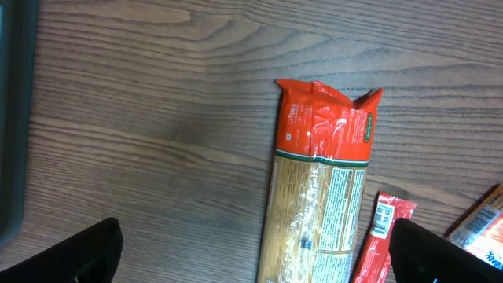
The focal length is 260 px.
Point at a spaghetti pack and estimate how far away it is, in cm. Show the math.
Location: (319, 196)
Opposite edges: (270, 180), (363, 189)
Size in pixels = sqrt((363 - 270)**2 + (189 - 180)**2) = 93 px
Real size ~ 8.1 cm
Depth = focal length * real size / size in pixels = 260 * 8.1 / 93 = 22.6 cm
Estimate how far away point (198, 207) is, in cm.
25.6
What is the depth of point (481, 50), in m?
0.232
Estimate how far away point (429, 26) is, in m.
0.230
